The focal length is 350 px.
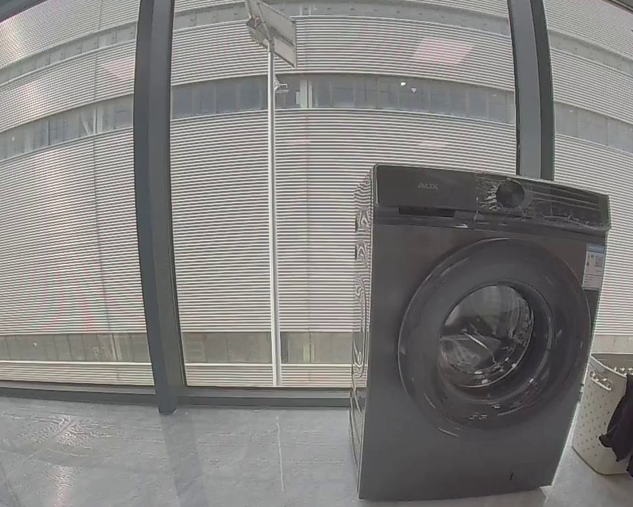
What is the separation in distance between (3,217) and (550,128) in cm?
235.7

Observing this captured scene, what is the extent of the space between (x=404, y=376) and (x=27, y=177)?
1763 mm

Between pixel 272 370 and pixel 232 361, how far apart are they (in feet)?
0.571

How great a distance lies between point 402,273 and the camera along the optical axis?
72.0cm

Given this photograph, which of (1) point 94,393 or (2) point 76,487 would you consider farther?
(1) point 94,393

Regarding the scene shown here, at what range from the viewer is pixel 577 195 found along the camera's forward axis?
709mm

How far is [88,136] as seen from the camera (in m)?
1.357

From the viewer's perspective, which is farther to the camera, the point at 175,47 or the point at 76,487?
the point at 175,47

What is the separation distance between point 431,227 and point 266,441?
878mm

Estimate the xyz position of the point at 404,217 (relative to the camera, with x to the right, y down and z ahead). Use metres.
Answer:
(0.175, -0.075, 0.712)

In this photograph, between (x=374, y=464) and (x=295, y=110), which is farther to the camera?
(x=295, y=110)

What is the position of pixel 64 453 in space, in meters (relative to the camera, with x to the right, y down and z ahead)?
(-0.887, 0.639, 0.908)

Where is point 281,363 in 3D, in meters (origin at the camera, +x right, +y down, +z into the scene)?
(-0.145, 0.447, 1.396)

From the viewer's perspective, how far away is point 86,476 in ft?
2.648

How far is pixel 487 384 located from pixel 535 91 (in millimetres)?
1127

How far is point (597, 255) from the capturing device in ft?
2.342

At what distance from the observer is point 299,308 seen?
1388 mm

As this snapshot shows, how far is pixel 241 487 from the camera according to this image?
822 millimetres

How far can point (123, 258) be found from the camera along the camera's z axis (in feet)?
4.524

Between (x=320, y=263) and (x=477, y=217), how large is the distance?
0.752 meters

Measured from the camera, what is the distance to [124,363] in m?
1.395
